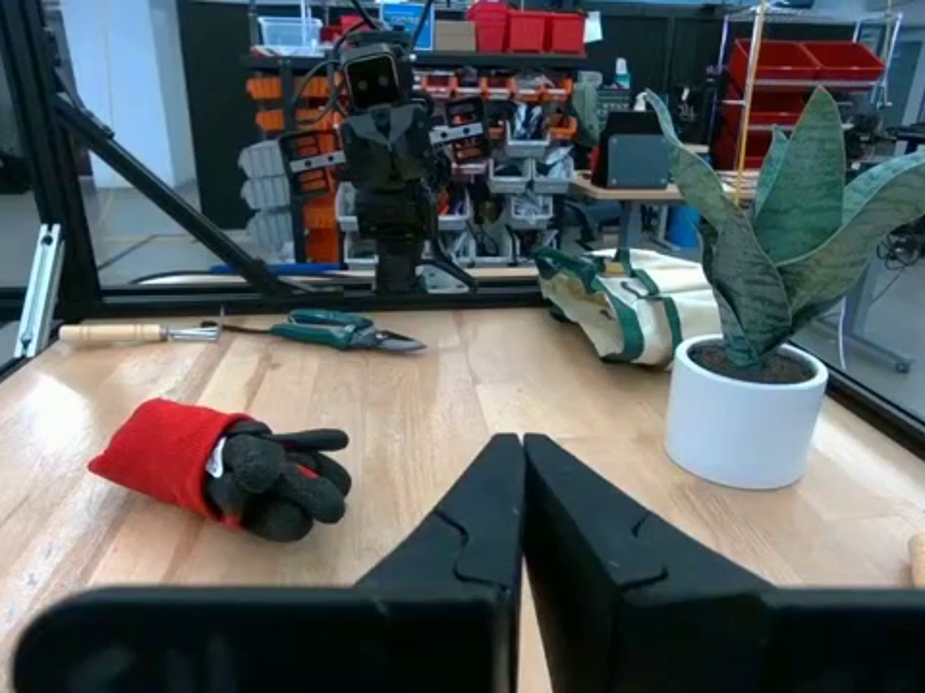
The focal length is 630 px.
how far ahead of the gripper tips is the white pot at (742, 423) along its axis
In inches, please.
10.1 inches
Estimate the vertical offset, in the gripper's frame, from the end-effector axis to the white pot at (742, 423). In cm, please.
12.5 centimetres down
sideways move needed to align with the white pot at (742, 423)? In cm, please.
17.2 centimetres right
